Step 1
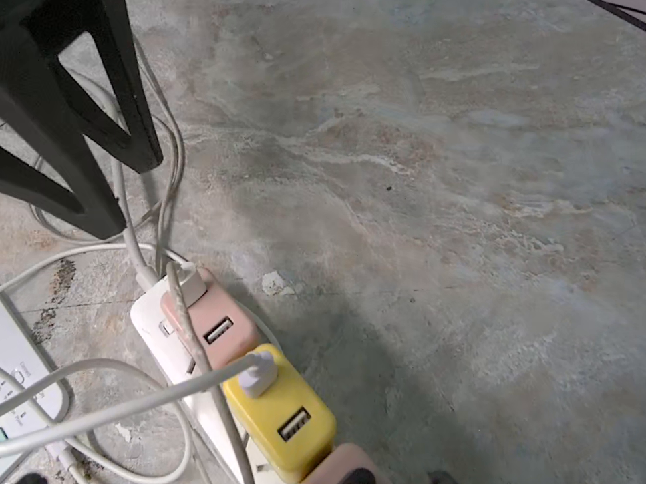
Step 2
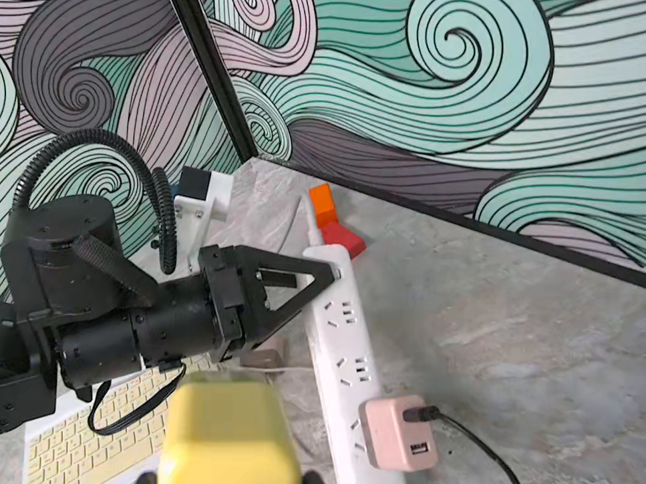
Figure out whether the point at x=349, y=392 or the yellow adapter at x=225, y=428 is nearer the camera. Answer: yellow adapter at x=225, y=428
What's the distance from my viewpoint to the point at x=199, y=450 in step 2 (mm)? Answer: 80
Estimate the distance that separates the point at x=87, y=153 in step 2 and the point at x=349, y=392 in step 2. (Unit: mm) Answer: 569
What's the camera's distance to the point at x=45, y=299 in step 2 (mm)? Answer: 256
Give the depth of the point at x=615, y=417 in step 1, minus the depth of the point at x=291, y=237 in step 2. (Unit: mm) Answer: -405
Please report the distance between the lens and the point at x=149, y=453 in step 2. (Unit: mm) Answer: 438
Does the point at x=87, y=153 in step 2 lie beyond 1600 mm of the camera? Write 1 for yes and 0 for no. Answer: 0
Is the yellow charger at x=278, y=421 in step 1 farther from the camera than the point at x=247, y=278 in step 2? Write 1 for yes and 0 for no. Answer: 0
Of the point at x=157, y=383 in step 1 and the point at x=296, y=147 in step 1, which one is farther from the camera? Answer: point at x=296, y=147 in step 1
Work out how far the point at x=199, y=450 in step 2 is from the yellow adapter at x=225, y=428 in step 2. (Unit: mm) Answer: 7
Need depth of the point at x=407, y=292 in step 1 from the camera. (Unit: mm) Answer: 266
